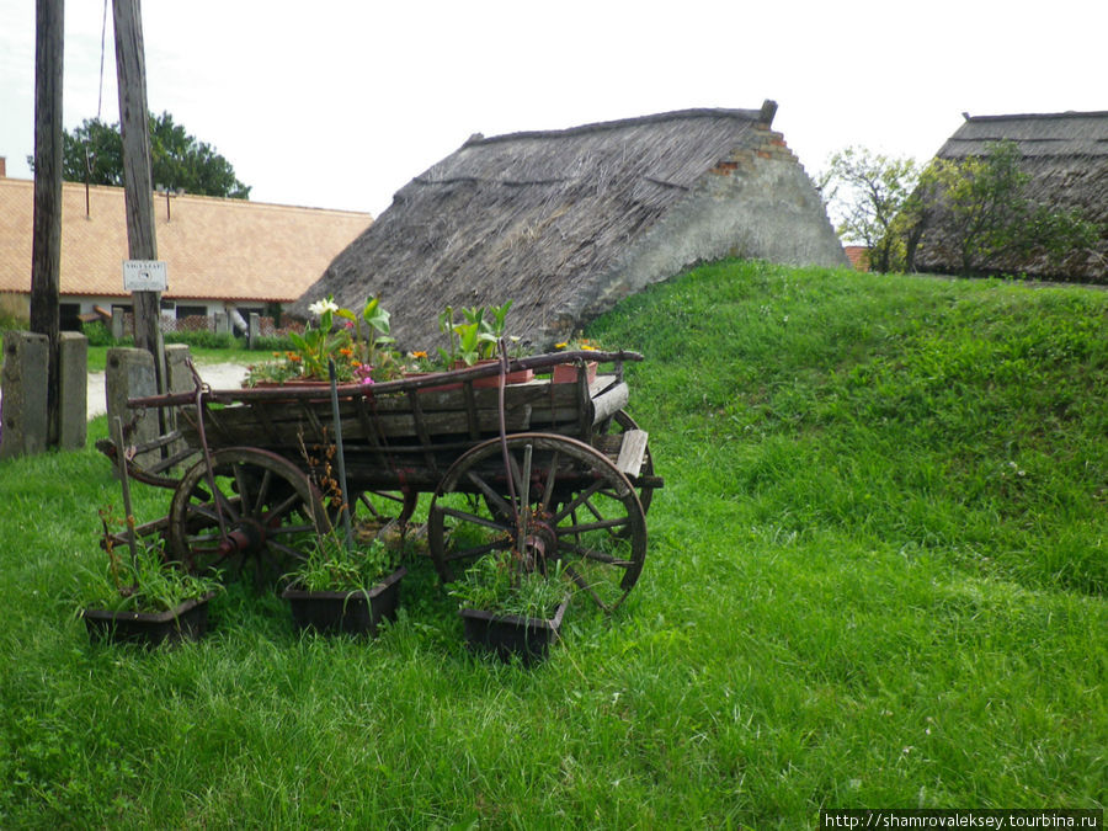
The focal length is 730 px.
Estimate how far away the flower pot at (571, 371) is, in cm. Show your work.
Opposite edges: (552, 373), (597, 373)
True size: about 20.8 cm
Size in pixels = 597 - 552 = 45 px
Depth = focal length * true size / size in pixels = 730 * 20.8 / 45 = 337.4 cm
